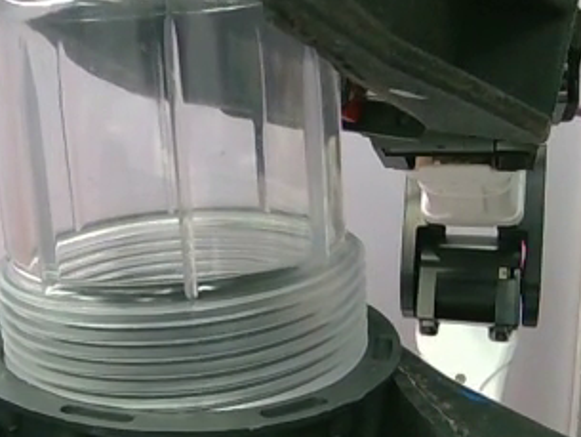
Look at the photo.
how far is the surface at (460, 258) from the surface at (60, 88) in real life
[centimetres]
=> approximately 45.4cm
How far does the surface at (465, 245) lie from the point of view of this shot (centimetres)?
=> approximately 52.6cm
Tell me the distance between the camera and the surface at (433, 384). [centimetres]
=> approximately 10.8cm
Does the surface at (60, 88) sit beyond the 20cm mark from the camera?
=> no
